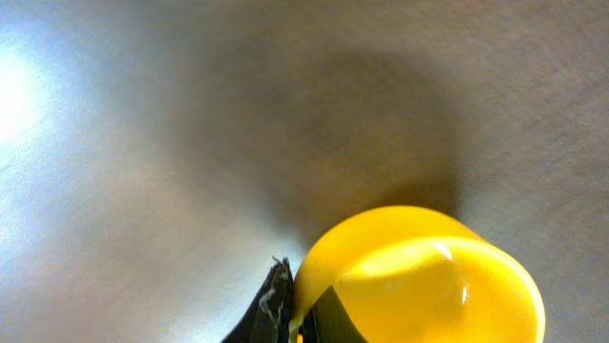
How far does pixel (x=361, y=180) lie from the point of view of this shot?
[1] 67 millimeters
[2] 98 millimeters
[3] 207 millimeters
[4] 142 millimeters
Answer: [2]
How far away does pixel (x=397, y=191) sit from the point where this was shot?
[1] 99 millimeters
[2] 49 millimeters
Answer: [1]
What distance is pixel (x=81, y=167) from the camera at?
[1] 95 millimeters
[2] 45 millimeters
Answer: [1]
